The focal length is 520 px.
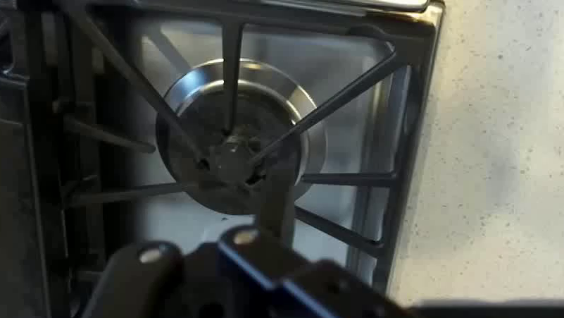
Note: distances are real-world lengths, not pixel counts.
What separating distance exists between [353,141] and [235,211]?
12.1cm

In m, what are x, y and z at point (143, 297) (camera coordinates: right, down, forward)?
(-0.025, 0.025, 0.100)

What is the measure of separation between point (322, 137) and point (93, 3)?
204 mm

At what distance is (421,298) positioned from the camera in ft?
1.600

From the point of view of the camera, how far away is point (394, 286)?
0.484 metres

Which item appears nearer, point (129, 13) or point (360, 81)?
point (360, 81)

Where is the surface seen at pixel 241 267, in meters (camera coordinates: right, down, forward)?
(-0.008, 0.022, 0.109)

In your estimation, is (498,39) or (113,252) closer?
(498,39)

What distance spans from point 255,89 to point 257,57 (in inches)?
1.02

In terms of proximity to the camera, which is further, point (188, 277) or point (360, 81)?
point (360, 81)

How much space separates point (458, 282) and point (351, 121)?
0.191 m

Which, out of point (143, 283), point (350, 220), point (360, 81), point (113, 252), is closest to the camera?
point (143, 283)

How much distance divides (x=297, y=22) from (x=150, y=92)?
0.120 metres

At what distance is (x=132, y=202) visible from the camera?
19.36 inches

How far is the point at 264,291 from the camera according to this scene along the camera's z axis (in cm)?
9.9

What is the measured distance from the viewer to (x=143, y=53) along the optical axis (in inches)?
16.73

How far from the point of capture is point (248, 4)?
1.249 ft

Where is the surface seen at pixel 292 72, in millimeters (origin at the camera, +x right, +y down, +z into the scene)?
(9, -69, 412)

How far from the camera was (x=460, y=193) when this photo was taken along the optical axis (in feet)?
1.433

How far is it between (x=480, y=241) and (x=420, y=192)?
0.076m

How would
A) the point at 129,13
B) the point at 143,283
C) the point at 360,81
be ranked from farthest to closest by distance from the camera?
the point at 129,13
the point at 360,81
the point at 143,283

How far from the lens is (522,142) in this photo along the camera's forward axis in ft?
1.343

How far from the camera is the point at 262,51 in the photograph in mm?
407
